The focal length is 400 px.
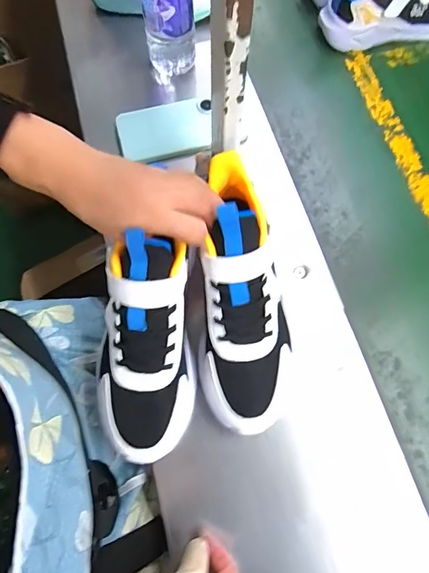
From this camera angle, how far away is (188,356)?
1.306 feet

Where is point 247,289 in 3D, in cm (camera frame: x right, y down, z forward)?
(3.0, 0.3, 35.5)

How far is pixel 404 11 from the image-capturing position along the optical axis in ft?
1.726

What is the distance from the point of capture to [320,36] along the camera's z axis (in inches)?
23.58

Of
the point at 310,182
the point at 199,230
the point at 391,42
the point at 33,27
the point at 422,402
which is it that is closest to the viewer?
the point at 199,230

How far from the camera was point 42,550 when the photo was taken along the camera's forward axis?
10.32 inches

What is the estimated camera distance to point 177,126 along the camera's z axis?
1.738 feet

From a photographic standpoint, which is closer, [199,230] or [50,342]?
[199,230]

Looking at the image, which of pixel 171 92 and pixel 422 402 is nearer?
pixel 422 402

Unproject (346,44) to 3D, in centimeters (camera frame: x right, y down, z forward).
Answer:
(19.7, -35.9, 56.4)

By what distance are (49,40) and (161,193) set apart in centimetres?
97.9

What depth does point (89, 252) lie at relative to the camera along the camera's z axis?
87.7 cm

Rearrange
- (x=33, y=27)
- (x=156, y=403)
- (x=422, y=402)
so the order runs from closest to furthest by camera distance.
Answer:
(x=156, y=403)
(x=422, y=402)
(x=33, y=27)

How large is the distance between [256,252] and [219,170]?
96 millimetres

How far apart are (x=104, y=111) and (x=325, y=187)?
358 millimetres

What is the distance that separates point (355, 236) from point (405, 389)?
184mm

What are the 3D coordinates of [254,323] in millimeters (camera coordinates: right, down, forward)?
(37, 33, 364)

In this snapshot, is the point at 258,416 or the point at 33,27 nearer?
the point at 258,416

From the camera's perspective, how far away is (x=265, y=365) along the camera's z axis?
1.213 feet

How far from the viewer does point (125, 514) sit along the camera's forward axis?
38.9 cm

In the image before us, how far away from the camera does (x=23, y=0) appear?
0.921 meters

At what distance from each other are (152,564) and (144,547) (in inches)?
0.94

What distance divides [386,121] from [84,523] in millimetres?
575
